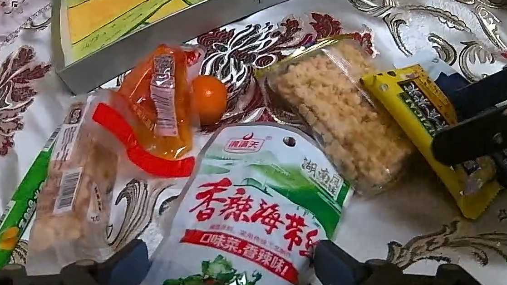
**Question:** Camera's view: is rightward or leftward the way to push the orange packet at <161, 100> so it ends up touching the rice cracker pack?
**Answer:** rightward

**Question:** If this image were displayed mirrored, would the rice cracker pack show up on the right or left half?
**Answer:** left

